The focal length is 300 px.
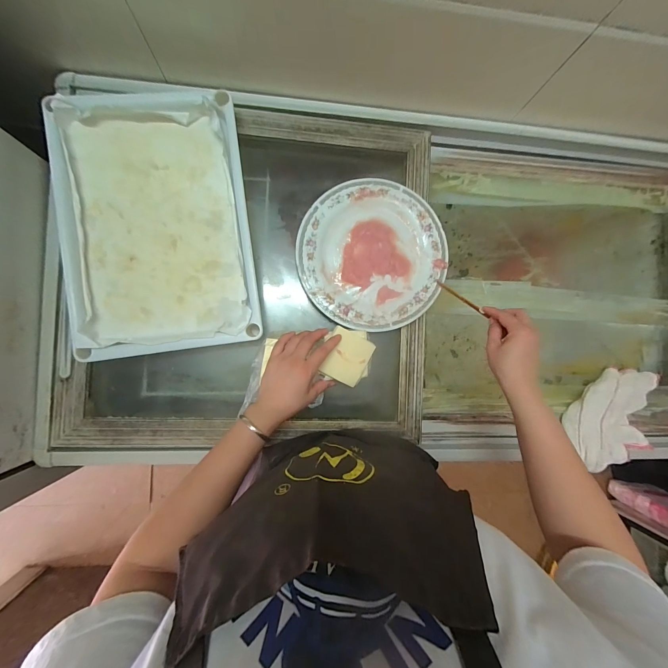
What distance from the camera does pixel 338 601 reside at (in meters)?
0.199

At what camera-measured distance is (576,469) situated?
0.347m

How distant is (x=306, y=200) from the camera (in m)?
0.511

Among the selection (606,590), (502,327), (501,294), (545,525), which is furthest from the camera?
(501,294)

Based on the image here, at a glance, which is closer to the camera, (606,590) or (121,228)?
(606,590)

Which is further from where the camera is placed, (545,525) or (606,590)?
(545,525)

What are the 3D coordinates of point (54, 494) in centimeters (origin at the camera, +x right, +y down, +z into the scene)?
(-120.3, 69.2, 129.0)

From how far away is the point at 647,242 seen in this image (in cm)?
62.9

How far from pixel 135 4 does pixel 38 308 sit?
44.9cm

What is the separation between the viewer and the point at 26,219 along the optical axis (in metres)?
0.451

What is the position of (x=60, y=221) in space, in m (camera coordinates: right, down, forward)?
(-0.399, -0.163, 0.436)

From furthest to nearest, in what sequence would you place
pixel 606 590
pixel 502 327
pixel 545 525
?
1. pixel 502 327
2. pixel 545 525
3. pixel 606 590

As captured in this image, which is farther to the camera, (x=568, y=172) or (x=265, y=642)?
(x=568, y=172)

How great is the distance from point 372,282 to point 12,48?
0.607 m

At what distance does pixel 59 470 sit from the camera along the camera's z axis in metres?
0.497

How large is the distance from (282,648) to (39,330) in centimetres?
54.8

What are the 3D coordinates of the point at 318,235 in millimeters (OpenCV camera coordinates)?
(-25, -164, 499)

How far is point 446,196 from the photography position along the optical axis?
578 mm

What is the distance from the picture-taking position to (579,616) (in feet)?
0.629

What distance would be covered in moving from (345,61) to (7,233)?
0.635 metres

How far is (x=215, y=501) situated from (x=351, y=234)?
432mm

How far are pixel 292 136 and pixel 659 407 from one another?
2.855 feet

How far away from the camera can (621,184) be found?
23.71 inches
